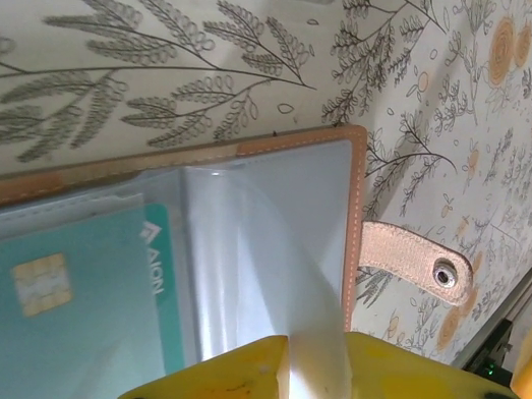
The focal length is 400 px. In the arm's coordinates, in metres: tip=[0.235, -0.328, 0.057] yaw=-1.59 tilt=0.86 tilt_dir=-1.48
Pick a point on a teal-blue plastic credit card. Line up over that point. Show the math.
Teal-blue plastic credit card: at (72, 310)
Spot straight below the gripper: (232, 303)
Gap right in the image ≈ -0.038 m
Gap up in the image ≈ 0.019 m
Image right, in the arm's axes = (cos(yaw), sin(yaw)) = (cos(-1.59), sin(-1.59)) = (-0.019, -1.000)
Image up, in the arm's axes = (-sin(yaw), cos(yaw)) = (1.000, -0.019)
Move = gap right × image right + gap up × image up = -0.038 × (-0.019, -1.000) + 0.019 × (1.000, -0.019) = (0.020, 0.038) m
New position = tip + move = (0.235, -0.328) + (0.020, 0.038) = (0.255, -0.290) m
Length of the move = √(0.020² + 0.038²) = 0.043 m
Already lined up (within 0.02 m)? 0.043 ≥ 0.02, so no
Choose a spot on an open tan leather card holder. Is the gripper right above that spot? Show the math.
Open tan leather card holder: at (355, 219)
Spot straight below the gripper: (232, 303)
Gap right in the image ≈ 0.063 m
Gap up in the image ≈ 0.005 m
Image right, in the arm's axes = (cos(yaw), sin(yaw)) = (cos(-1.59), sin(-1.59)) = (-0.019, -1.000)
Image up, in the arm's axes = (-sin(yaw), cos(yaw)) = (1.000, -0.019)
Move = gap right × image right + gap up × image up = 0.063 × (-0.019, -1.000) + 0.005 × (1.000, -0.019) = (0.004, -0.063) m
New position = tip + move = (0.235, -0.328) + (0.004, -0.063) = (0.239, -0.391) m
Length of the move = √(0.004² + (-0.063)²) = 0.063 m
Lined up (within 0.02 m)? 0.063 ≥ 0.02, so no
